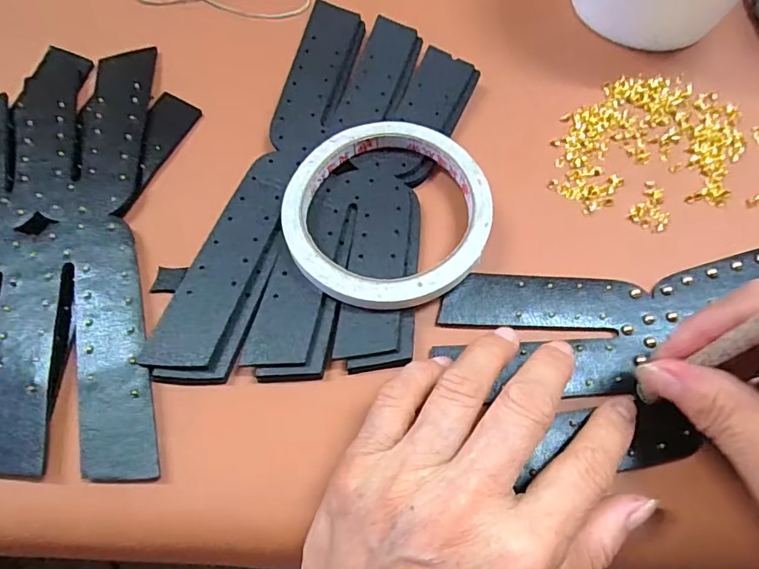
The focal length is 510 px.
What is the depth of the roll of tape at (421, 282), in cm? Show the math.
Endpoints: (279, 215), (493, 215)
Physical span ≈ 9.6 cm
Span in the image = 493 - 279 = 214 px
Depth = focal length × physical span / span in the image = 510 × 9.6 / 214 = 22.9 cm
